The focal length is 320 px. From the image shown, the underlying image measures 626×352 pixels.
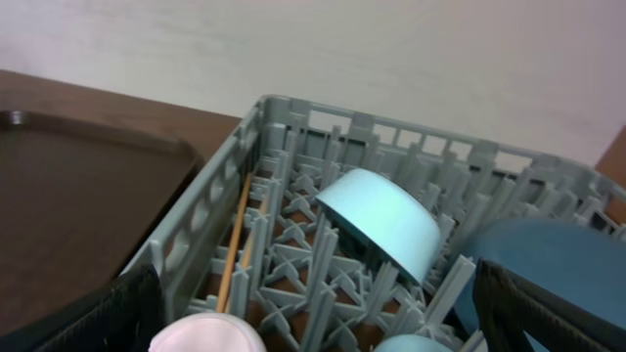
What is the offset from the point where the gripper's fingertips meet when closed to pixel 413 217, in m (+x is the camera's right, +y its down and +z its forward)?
(0.079, -0.002, 0.147)

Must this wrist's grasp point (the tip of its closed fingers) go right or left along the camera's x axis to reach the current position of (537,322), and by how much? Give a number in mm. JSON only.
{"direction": "right", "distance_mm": 48}

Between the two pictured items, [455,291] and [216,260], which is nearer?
[455,291]

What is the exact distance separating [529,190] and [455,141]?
147 mm

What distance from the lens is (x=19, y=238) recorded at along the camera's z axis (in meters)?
0.286

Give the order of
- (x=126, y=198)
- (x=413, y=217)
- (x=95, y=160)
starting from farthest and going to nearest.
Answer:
1. (x=95, y=160)
2. (x=126, y=198)
3. (x=413, y=217)

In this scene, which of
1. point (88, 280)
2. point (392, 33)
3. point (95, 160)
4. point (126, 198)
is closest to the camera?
point (88, 280)

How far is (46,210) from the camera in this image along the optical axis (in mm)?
319

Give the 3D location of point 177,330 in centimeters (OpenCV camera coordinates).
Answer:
(-5.7, 6.8, 13.6)

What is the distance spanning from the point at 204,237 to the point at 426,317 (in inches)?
8.02

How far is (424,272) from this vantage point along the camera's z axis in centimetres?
24.6

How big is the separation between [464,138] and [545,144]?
25.7cm

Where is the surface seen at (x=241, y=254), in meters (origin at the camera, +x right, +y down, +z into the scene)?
(-0.066, 0.077, 0.303)

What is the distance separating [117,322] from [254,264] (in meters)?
0.185

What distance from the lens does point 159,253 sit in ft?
0.621

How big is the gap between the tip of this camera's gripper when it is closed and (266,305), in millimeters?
184

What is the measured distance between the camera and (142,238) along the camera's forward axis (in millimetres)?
311

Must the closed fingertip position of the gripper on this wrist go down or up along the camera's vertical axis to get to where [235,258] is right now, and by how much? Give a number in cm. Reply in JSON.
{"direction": "down", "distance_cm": 4.3}

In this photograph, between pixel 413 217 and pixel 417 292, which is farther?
pixel 417 292

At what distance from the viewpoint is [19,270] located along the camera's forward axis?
0.259m

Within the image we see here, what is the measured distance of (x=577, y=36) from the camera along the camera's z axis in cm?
51.2

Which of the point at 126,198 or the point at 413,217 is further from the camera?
the point at 126,198

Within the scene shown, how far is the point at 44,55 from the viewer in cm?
59.0

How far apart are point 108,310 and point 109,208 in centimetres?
31.6

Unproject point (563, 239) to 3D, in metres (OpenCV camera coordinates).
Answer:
(0.216, 0.055, 0.268)

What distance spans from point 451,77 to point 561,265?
0.402 m

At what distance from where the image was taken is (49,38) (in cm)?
57.5
